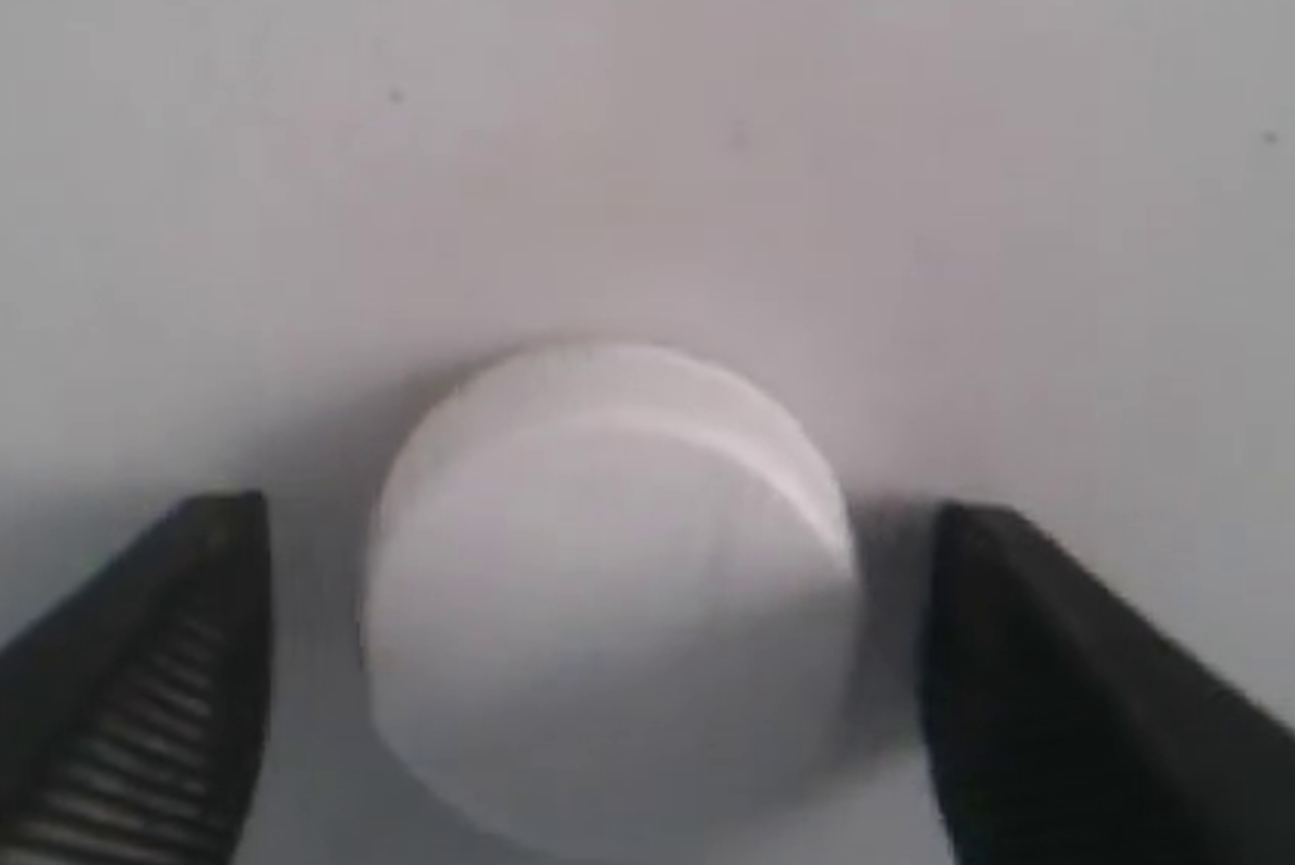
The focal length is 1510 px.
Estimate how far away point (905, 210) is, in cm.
12.0
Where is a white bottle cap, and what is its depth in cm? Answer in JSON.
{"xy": [607, 601], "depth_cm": 10.8}
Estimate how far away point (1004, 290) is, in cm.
12.1
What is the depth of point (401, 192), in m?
0.12
